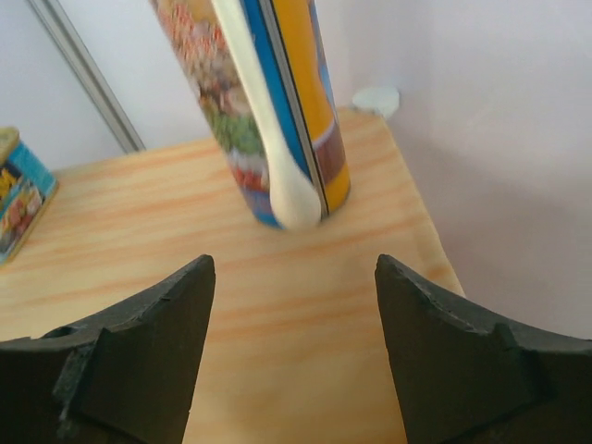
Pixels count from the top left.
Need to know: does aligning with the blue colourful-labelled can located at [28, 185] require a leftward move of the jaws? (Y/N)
Y
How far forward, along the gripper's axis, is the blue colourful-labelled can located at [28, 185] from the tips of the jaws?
106 millimeters
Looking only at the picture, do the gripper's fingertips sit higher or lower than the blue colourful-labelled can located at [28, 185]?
lower
